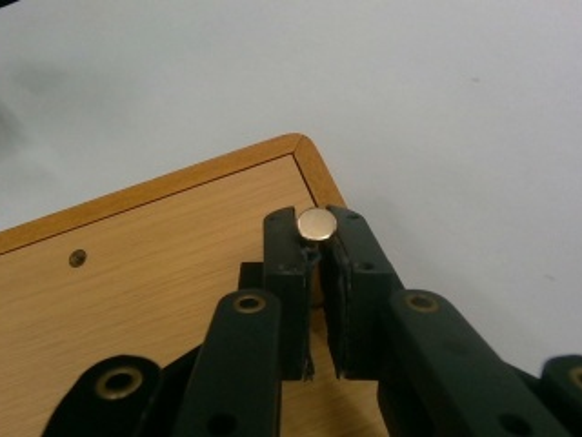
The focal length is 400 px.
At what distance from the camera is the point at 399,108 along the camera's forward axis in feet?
0.733

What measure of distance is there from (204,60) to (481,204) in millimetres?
194

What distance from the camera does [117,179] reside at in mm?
208

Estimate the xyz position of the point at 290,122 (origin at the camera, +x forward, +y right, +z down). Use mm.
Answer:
(223, -1, -54)

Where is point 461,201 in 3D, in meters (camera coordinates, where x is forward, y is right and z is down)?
(0.184, 0.078, -0.008)

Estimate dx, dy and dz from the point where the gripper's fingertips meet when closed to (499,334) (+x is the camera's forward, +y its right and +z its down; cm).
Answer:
(3.6, 7.2, 3.6)

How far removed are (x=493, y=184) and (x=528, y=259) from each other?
0.040 meters

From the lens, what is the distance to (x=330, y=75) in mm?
244

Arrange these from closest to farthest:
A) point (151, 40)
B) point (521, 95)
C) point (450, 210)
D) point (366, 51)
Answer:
point (450, 210)
point (521, 95)
point (366, 51)
point (151, 40)

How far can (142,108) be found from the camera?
240 millimetres

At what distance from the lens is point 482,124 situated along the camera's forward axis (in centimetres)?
21.1

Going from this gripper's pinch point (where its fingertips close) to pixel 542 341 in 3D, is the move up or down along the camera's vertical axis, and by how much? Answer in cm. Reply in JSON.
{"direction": "down", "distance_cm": 3.8}

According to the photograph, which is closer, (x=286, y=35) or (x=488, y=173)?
(x=488, y=173)

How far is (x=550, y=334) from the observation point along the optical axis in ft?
0.483

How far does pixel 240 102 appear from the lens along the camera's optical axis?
0.777 ft

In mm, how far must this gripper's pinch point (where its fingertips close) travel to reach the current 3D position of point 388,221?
78

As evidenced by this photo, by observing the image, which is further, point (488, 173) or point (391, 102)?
point (391, 102)

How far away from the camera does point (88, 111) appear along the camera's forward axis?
0.792 feet

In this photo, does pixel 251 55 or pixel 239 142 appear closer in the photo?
pixel 239 142

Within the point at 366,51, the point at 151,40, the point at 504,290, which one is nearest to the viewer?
the point at 504,290

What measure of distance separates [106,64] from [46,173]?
3.92 inches

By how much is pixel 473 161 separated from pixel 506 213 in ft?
0.109

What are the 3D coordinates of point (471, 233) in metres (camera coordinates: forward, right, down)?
(0.174, 0.078, 0.007)

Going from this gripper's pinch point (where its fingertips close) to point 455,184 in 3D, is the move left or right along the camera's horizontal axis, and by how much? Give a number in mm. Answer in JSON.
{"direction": "right", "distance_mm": 73}

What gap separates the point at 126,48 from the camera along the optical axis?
0.280 meters

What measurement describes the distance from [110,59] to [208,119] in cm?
10.5

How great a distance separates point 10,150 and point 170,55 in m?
0.118
